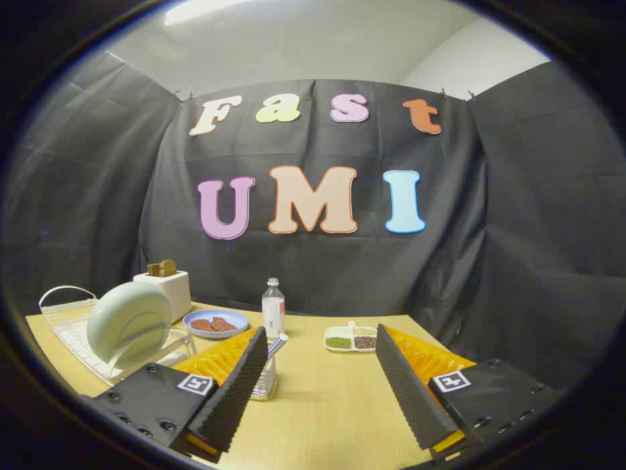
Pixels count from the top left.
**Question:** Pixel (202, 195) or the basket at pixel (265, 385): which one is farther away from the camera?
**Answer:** pixel (202, 195)

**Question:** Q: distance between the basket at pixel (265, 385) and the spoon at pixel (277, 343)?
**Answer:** 130 mm

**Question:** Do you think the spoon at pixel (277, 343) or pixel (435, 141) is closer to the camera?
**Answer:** the spoon at pixel (277, 343)

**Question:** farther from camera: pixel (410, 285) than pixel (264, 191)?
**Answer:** no

